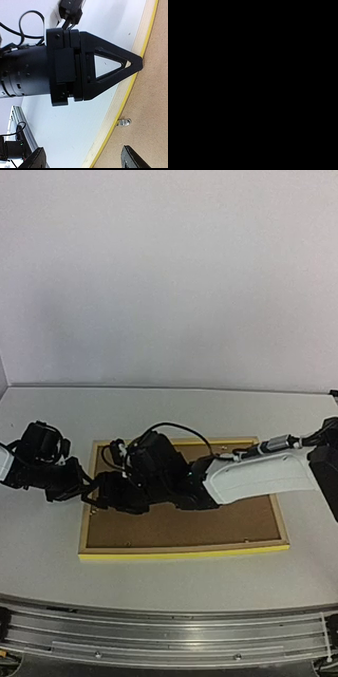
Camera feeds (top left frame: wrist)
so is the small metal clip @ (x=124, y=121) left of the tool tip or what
Nope.
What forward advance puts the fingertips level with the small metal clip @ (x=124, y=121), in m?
0.064 meters.
